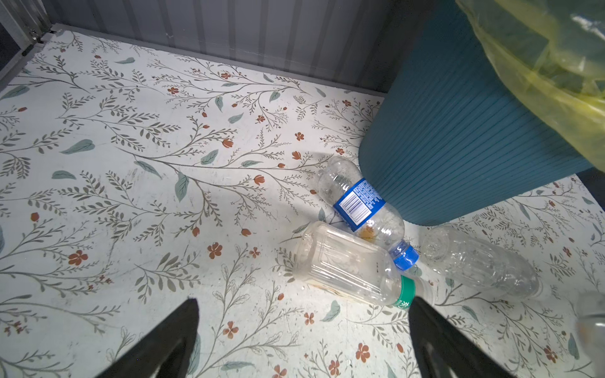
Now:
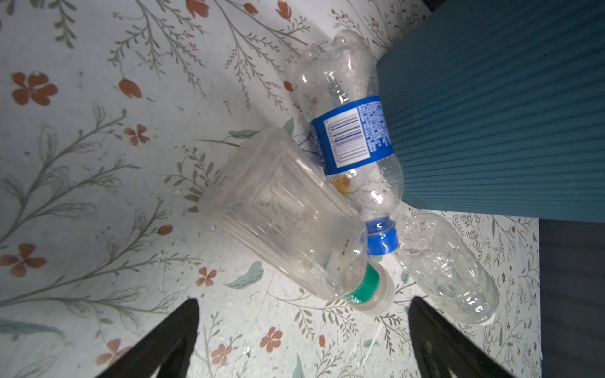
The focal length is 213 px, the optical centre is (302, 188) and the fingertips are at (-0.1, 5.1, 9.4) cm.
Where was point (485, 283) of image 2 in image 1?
[508, 260]
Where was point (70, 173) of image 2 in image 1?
[235, 282]
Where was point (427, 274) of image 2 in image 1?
[453, 270]
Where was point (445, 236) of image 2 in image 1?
[451, 237]
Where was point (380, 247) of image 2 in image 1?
[406, 262]
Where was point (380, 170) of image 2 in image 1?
[382, 216]
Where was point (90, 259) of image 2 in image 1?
[254, 322]
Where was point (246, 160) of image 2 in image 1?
[307, 243]
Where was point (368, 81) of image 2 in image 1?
[353, 172]
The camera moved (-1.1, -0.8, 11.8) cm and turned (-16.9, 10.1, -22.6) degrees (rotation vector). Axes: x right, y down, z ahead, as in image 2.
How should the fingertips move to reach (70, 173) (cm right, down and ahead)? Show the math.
Same point in image 1: (235, 282)
Lens distortion: small
Without the rotation = (235, 282) rotated by (16.9, -10.1, 22.6) degrees = (177, 180)
Disparity in x = 177 - 70 = 107 px
Pixels from centre = 177 - 302 = -125 px
Depth = (focal length * move right - pixels from centre * move ahead) / disparity = (213 * (-1.1) - (-125) * 11.8) / 107 = (-234.3 - (-1475)) / 107 = 1240.7 / 107 = 11.6 cm
Right of the camera = (x - centre x) * depth / focal length = (70 - 302) * 11.6 / 213 = -12.6 cm
Down from the camera = (y - centre y) * depth / focal length = (173 - 188) * 11.6 / 213 = -0.8 cm
From the fingertips = (right, down, depth) - fingertips = (-12.6, -0.8, 11.6) - (-0.1, 5.1, 9.4) = (-12.5, -5.9, 2.2) cm
If I closed now, would that point be between the fingertips? no
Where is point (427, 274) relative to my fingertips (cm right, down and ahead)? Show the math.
Same point in image 1: (453, 270)
Lens distortion: small, but non-square pixels can throw off triangulation
Estimated depth ≈ 19.1 cm
Right of the camera ≈ 11.2 cm
Down from the camera ≈ 7.2 cm
From the fingertips = (right, down, depth) - fingertips = (11.2, 7.2, 19.1) - (-0.1, 5.1, 9.4) = (11.3, 2.1, 9.7) cm
If I closed now, would that point be between the fingertips? no
